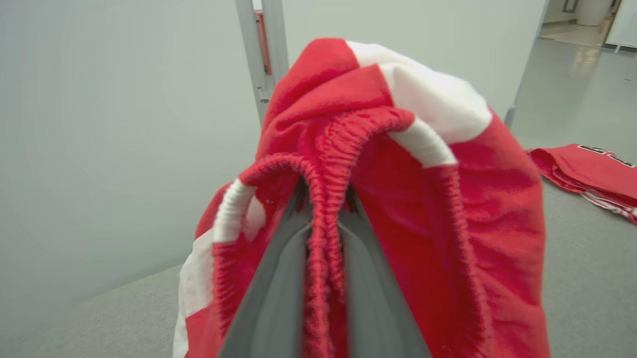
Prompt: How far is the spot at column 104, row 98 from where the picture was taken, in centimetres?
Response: Roughly 46.1 cm

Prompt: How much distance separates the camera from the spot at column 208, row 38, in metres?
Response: Roughly 0.481 m

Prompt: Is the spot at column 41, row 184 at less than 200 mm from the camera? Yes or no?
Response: No

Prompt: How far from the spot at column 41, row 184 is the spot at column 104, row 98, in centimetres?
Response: Roughly 21.4 cm

